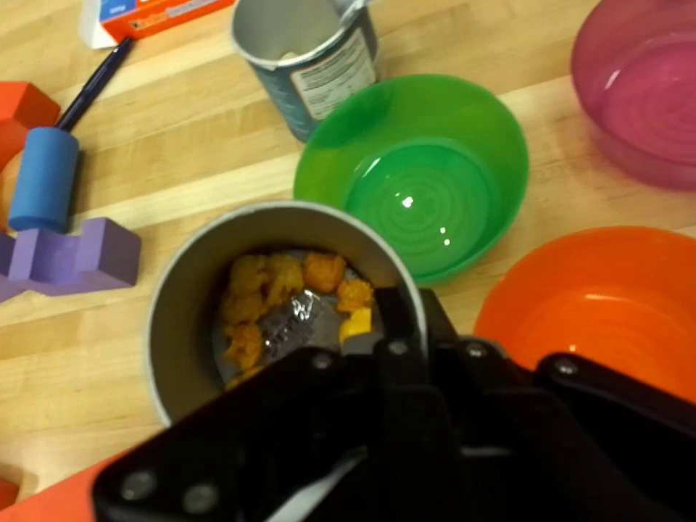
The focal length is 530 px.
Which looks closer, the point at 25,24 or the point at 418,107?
the point at 418,107

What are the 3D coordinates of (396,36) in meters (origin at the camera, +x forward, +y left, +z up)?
(0.370, -0.033, 0.155)

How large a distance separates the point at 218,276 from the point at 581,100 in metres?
0.21

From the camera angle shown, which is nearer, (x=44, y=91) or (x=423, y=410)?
(x=423, y=410)

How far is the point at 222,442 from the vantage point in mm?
90

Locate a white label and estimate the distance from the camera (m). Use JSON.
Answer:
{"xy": [333, 77], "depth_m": 0.289}

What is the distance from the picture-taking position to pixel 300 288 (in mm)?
197

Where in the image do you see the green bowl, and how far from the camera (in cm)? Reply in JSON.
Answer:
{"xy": [425, 204], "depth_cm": 31.6}

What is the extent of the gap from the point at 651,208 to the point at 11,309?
42.2 centimetres

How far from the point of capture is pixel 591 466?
84 millimetres

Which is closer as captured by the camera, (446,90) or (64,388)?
(446,90)

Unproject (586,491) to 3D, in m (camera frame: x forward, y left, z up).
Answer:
(0.077, -0.033, -0.032)

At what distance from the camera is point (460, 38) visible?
0.35 metres

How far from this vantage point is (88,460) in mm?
322

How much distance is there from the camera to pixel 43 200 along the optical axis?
368mm

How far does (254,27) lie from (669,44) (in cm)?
23.5

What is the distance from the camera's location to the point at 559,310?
0.27m

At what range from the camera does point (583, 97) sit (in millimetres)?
291

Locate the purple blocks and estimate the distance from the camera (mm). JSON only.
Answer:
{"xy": [109, 255], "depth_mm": 339}

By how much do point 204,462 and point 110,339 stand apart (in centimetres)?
29.6
